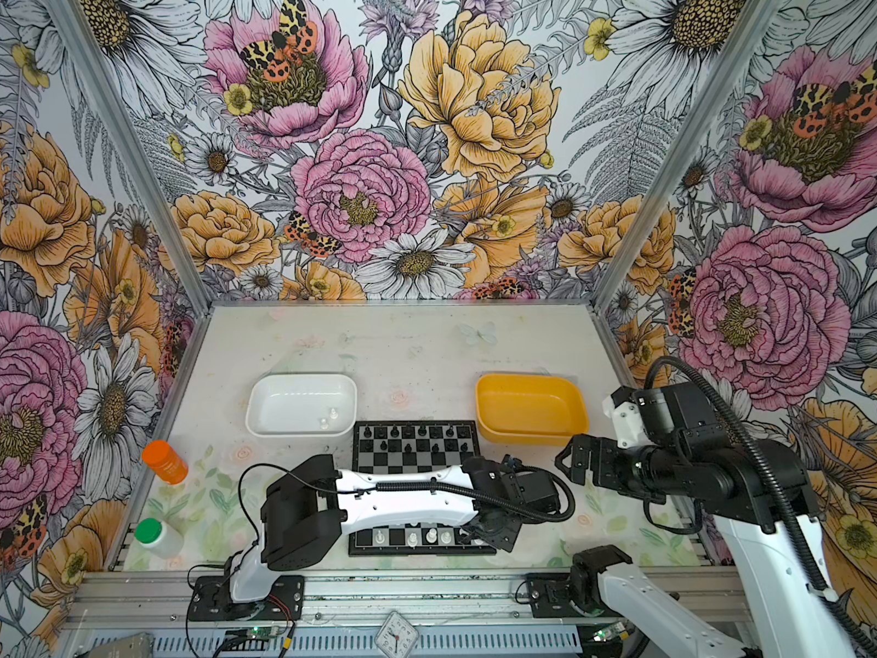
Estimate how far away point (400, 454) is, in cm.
92.3
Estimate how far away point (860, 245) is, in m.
0.598
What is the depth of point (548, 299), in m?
1.305
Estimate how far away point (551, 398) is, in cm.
101.4
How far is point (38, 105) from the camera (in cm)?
68.3
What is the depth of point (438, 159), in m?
0.966
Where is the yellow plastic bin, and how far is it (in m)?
(548, 409), 0.996 m
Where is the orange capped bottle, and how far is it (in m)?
(159, 456), 0.818 m
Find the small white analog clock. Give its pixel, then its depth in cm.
(396, 636), 69.7 cm
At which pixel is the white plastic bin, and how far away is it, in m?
(280, 404), 1.021 m
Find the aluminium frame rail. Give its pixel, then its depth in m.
(228, 597), 0.618 m
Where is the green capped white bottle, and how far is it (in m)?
(159, 538), 0.738 m
